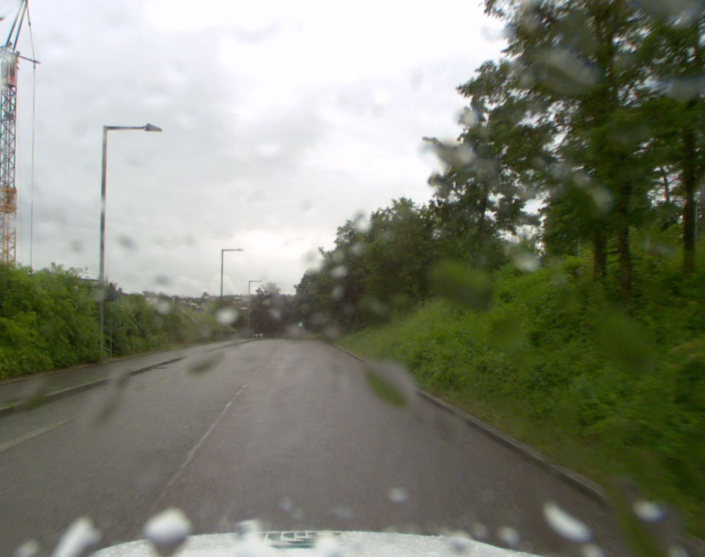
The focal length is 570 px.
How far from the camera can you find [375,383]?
13.5 meters

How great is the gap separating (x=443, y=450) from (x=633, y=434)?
1.94 metres

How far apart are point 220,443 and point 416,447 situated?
7.77ft

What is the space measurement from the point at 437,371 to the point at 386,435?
4.35 metres

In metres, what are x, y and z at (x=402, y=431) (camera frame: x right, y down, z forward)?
(0.62, 2.03, 7.61)

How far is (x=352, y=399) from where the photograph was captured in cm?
1076

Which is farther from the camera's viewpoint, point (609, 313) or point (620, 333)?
point (609, 313)

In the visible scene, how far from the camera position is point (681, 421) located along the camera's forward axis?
5160mm

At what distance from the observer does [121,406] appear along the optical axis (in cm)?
998

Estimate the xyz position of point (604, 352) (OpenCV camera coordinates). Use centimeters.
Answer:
(331, 100, 805)

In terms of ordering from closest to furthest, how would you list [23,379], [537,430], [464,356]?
[537,430], [464,356], [23,379]

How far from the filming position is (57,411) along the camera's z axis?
364 inches

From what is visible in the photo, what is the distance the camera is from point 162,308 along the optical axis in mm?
30911

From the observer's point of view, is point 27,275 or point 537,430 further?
point 27,275

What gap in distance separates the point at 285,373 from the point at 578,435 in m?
10.7

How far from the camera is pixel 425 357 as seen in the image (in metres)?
14.3

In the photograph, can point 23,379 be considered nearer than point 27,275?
Yes

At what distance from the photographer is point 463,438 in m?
7.26

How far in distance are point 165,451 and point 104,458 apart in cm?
67

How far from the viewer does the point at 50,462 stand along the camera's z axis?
5722 millimetres

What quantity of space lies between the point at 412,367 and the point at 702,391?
9.70 metres

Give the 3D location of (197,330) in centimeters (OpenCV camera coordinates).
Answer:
(-1120, 371, 3910)

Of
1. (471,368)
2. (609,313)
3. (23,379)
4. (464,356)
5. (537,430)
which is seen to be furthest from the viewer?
(23,379)
